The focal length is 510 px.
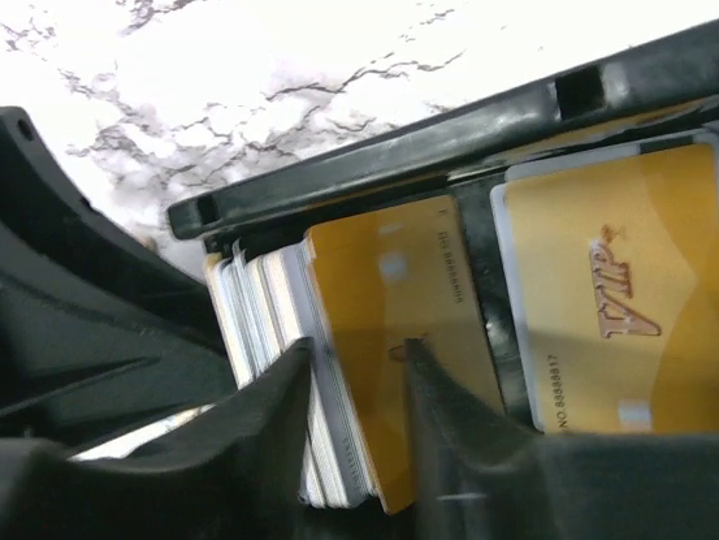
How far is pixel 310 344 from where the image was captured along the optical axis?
0.461 feet

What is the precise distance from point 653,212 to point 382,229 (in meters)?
0.07

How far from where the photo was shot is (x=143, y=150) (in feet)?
0.85

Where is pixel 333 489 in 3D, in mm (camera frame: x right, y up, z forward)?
(-7, -61, 140)

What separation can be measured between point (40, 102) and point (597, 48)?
297 millimetres

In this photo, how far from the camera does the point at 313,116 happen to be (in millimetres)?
200

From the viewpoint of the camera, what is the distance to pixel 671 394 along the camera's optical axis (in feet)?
0.39

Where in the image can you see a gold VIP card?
(619, 292)

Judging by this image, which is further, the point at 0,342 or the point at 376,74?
the point at 376,74

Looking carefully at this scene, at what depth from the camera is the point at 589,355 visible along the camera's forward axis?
5.08 inches

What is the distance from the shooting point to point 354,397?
0.13 metres

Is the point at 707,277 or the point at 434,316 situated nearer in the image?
the point at 707,277

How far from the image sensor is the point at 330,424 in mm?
138

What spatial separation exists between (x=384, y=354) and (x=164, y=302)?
10.8cm

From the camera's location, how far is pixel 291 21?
0.20 meters

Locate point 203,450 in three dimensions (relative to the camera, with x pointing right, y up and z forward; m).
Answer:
(-0.022, -0.026, 0.072)

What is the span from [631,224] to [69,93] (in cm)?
28.8

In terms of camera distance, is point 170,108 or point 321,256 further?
point 170,108
